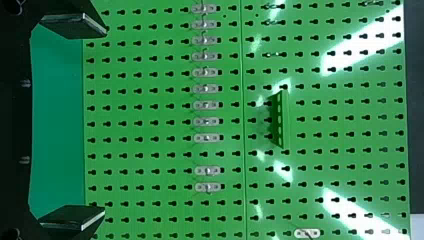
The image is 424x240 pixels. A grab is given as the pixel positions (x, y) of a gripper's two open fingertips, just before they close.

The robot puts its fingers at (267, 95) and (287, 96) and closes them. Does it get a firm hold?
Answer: No

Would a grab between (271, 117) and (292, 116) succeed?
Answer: Yes

